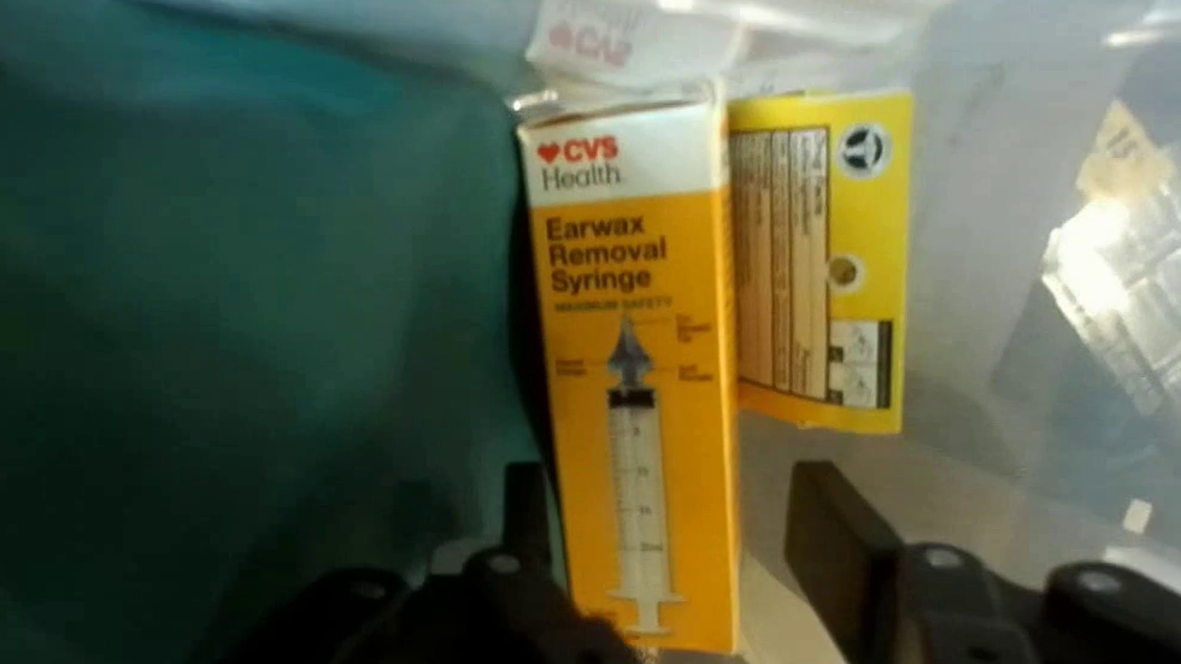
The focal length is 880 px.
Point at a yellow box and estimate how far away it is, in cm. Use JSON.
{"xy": [623, 165], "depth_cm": 19.4}
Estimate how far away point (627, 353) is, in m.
0.21
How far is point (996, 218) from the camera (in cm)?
35.1
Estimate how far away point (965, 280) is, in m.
0.36
